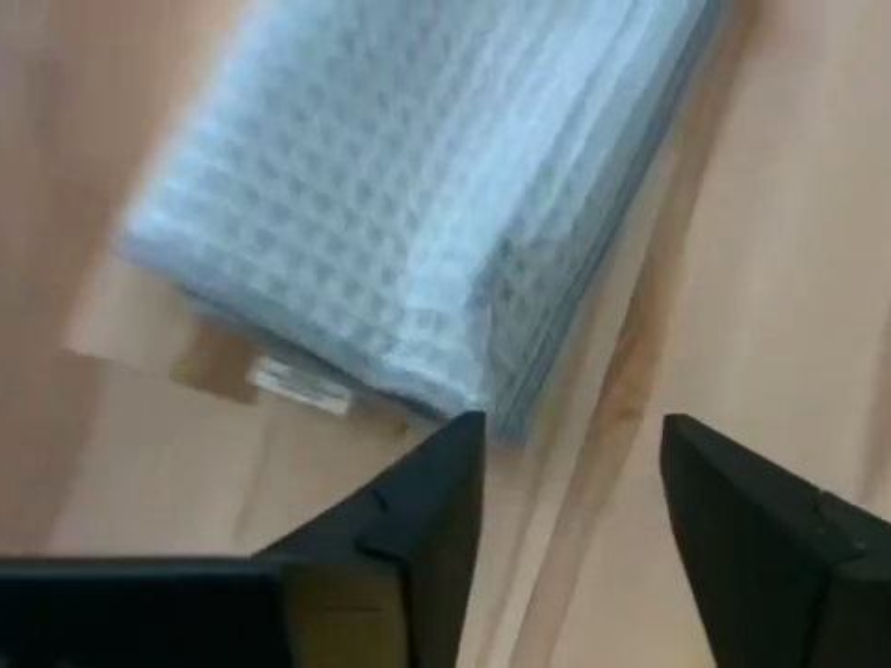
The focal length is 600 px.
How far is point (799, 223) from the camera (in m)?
0.197
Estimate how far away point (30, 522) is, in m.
0.137
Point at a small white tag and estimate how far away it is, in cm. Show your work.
Location: (275, 377)
Opposite edges: (253, 369), (352, 403)
Apparent span = √((352 − 253)² + (403 − 369)²) = 105 px
Actual span ≈ 2.6 cm
Depth = focal length × actual span ÷ apparent span = 600 × 2.6 ÷ 105 = 14.9 cm
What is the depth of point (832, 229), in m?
0.201
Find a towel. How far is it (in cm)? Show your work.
Location: (379, 210)
Opposite edges: (229, 46), (617, 228)
Apparent span = √((617 − 229)² + (228 − 46)²) = 429 px
Actual span ≈ 11.0 cm
Depth = focal length × actual span ÷ apparent span = 600 × 11.0 ÷ 429 = 15.4 cm
